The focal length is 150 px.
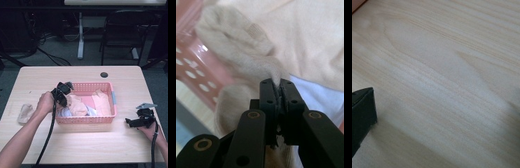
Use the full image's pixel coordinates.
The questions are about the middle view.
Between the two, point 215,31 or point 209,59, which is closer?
point 215,31

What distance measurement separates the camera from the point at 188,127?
0.268ft

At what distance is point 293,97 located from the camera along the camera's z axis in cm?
8.6

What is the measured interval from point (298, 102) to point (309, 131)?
19 millimetres

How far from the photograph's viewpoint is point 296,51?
0.453ft

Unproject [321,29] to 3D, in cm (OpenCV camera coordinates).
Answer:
(5.2, -4.7, 12.8)

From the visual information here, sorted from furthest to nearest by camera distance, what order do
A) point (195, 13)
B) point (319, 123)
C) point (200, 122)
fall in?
point (195, 13) → point (200, 122) → point (319, 123)

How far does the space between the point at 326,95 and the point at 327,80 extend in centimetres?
1.5

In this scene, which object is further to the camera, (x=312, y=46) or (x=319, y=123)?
(x=312, y=46)

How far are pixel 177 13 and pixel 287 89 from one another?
127 mm

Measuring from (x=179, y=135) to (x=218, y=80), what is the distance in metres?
0.083

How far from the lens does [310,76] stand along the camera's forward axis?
0.139 m

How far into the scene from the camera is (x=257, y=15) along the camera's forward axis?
143 millimetres

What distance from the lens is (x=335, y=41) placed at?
0.126 meters

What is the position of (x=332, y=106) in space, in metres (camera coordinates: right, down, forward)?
(0.068, 0.021, 0.141)

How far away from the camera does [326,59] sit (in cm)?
13.1

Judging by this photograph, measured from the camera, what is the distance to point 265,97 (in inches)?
3.42
